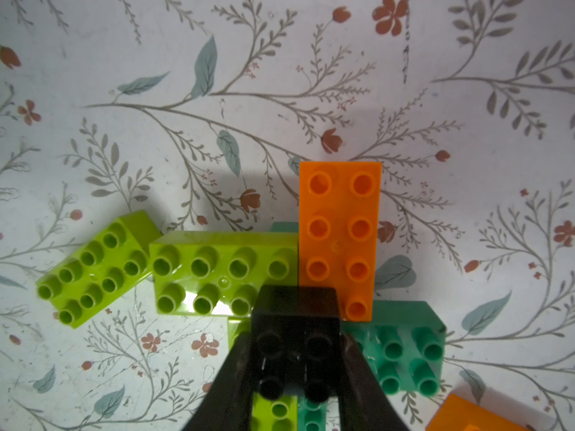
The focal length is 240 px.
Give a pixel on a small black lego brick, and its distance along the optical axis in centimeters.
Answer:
(297, 310), 8.5 centimeters

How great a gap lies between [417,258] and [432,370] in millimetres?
52

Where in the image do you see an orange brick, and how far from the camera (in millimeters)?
[340, 231], 96 millimeters

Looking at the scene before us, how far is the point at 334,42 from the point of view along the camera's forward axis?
118mm

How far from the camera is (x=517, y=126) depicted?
11.8 centimetres

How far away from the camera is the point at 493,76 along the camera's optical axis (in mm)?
115

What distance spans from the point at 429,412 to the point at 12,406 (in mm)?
291

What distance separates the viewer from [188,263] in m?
0.11

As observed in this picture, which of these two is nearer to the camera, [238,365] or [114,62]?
[238,365]

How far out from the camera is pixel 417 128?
12.3cm

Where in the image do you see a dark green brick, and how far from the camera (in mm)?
(401, 343), 104 mm

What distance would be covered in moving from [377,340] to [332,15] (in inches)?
5.71

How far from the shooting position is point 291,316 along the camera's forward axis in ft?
0.27

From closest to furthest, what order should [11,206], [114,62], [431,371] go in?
[431,371]
[114,62]
[11,206]

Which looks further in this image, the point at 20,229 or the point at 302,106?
the point at 20,229

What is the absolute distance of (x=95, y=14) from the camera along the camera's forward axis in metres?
0.12

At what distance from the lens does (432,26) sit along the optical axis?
0.371 feet

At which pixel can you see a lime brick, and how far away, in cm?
(222, 272), 10.5 cm

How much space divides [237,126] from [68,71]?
0.09 metres

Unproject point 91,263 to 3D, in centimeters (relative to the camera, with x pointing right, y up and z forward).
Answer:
(-10.2, -2.3, 13.0)

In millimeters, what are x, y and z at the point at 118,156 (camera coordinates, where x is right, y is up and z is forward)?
(-95, 31, 139)
